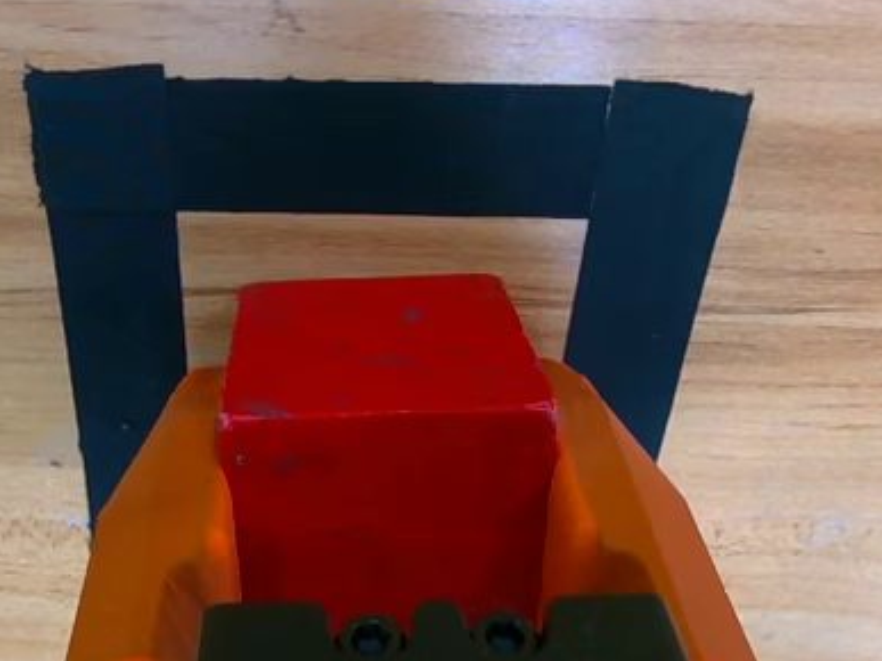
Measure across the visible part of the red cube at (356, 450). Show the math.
Real span ≈ 4.1 cm
Edges: (222, 458), (556, 439)
Apparent span = sqrt((556 - 222)^2 + (458 - 439)^2) = 335 px
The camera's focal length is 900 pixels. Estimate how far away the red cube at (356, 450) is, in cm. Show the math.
Distance from the camera = focal length * real span / apparent span = 900 * 4.1 / 335 = 11.0 cm
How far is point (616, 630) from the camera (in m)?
0.08
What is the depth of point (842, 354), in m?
0.15
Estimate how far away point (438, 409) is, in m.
0.11
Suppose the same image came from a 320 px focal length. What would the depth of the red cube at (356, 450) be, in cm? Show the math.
Distance from the camera = focal length * real span / apparent span = 320 * 4.1 / 335 = 3.9 cm
